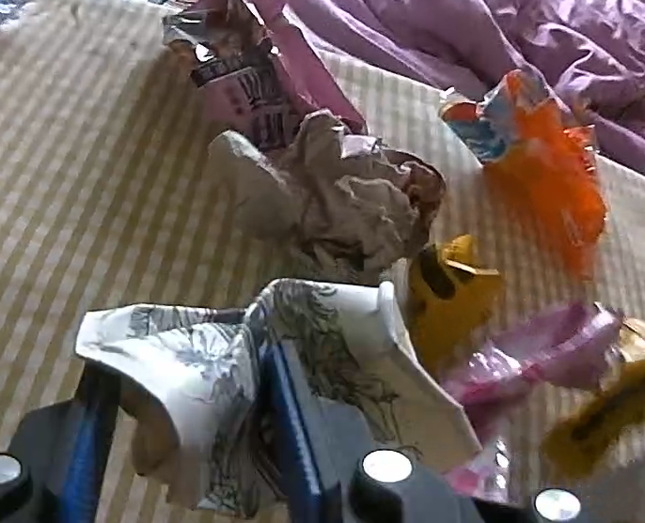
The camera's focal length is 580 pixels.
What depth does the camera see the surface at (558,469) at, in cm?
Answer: 24.0 centimeters
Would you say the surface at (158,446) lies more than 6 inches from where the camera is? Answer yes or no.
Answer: No
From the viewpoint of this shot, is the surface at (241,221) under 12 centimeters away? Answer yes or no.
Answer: No
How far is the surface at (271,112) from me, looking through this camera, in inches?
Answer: 10.3 inches
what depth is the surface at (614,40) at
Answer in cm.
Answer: 102.6 centimeters
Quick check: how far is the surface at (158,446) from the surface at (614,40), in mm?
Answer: 1225 millimeters
